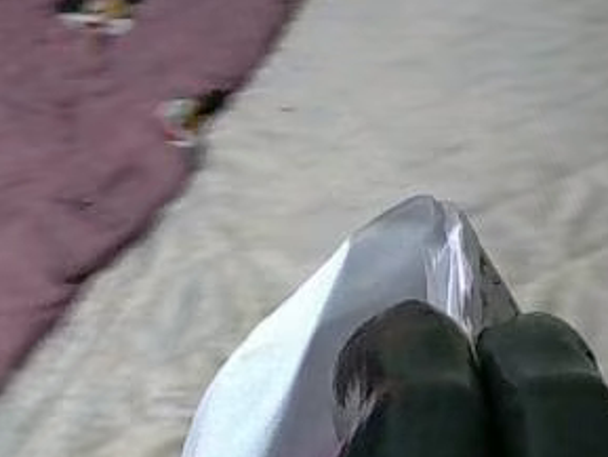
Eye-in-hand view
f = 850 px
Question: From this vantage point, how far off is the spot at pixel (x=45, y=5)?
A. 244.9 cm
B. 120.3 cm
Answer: B. 120.3 cm

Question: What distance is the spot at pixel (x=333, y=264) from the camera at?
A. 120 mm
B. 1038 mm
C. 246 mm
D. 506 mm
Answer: A. 120 mm

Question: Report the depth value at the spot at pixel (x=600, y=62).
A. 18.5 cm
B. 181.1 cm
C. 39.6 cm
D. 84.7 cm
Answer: D. 84.7 cm

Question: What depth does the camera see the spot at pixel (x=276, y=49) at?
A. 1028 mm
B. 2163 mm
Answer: A. 1028 mm

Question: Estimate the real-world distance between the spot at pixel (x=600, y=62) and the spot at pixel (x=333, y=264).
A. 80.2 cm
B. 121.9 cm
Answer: A. 80.2 cm

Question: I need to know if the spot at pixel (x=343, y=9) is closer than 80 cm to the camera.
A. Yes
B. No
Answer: B. No

